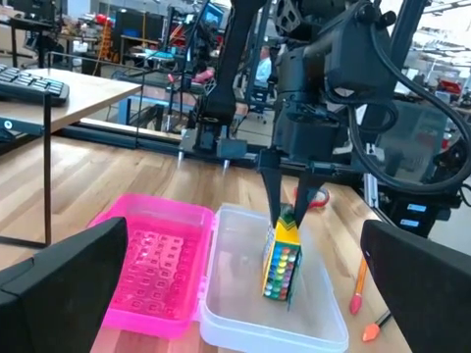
How far does the arm still need to advance before the fingertips are even with the yellow-green crayon box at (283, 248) (cm)? A rough figure will do.
19

So is the yellow-green crayon box left of the fingers, or right of them?
right

